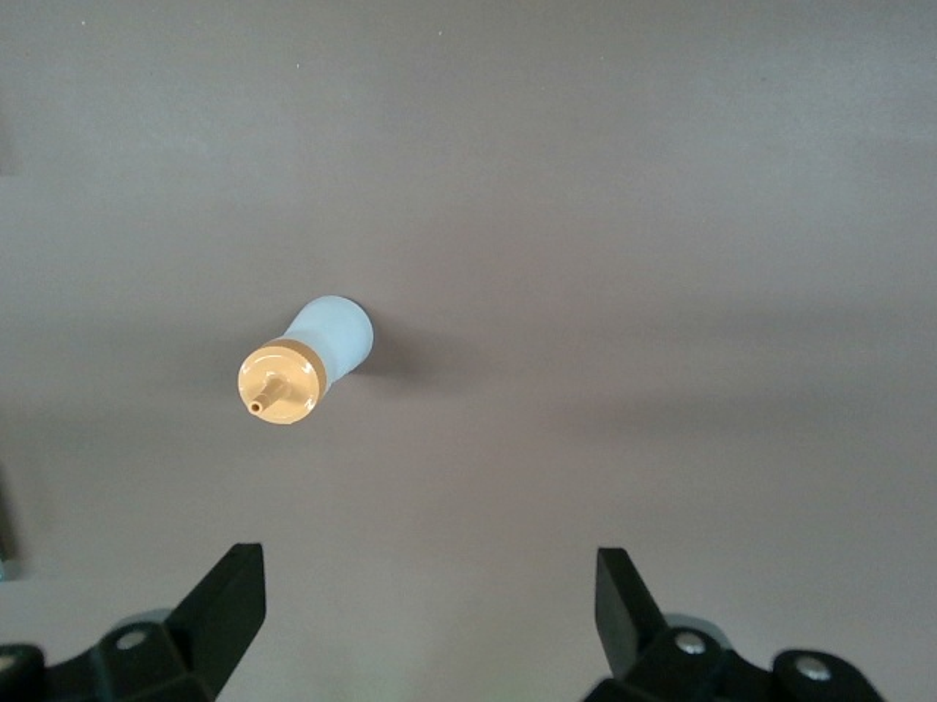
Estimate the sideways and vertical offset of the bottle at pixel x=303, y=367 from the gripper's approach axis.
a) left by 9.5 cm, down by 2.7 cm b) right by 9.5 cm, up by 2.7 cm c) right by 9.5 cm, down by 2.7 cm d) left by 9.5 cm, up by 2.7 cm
d) left by 9.5 cm, up by 2.7 cm
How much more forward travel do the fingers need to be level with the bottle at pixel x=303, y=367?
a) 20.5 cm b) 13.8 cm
a) 20.5 cm
